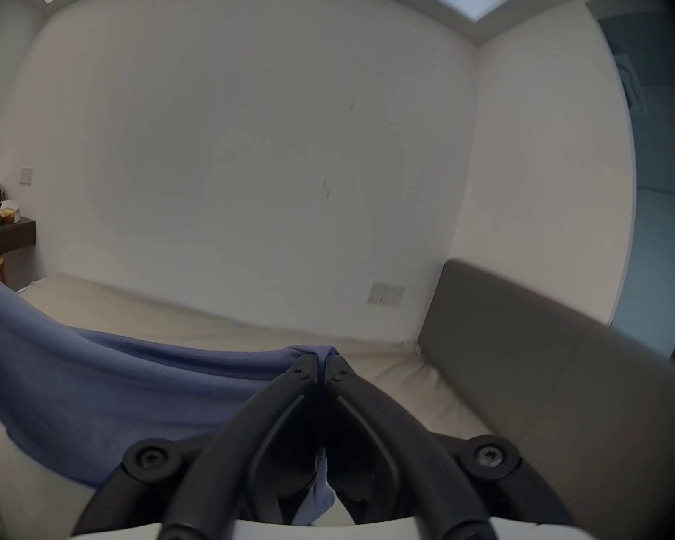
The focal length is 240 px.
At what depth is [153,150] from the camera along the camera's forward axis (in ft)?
2.361

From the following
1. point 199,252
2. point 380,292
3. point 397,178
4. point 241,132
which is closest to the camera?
point 241,132

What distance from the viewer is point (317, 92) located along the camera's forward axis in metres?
0.815

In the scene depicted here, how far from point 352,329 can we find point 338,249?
402 millimetres

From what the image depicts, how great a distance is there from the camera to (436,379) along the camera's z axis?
95.2 centimetres

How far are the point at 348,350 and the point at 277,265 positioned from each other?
483 mm

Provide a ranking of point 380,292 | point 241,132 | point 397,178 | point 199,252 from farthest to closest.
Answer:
point 380,292 → point 397,178 → point 199,252 → point 241,132

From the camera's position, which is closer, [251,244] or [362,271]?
[251,244]

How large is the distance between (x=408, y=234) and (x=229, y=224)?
78.2 centimetres

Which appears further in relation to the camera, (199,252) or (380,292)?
(380,292)

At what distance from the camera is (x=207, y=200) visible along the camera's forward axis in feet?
2.756

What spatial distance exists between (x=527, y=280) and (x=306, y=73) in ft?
3.890

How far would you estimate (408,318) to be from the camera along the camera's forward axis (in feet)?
3.963

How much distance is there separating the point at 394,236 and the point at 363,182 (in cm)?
27.7

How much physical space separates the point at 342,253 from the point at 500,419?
0.901 m

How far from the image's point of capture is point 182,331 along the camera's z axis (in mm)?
785

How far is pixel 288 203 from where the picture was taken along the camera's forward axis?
92.0 centimetres

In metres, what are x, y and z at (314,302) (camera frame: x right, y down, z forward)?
(-0.101, 0.142, 1.061)

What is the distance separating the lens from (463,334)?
905 millimetres

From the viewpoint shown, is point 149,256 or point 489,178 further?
point 489,178

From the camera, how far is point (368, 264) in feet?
3.513

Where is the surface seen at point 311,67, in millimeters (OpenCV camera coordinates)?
(-96, -851, 775)

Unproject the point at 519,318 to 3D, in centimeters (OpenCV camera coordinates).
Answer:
(61.2, 16.7, 66.0)
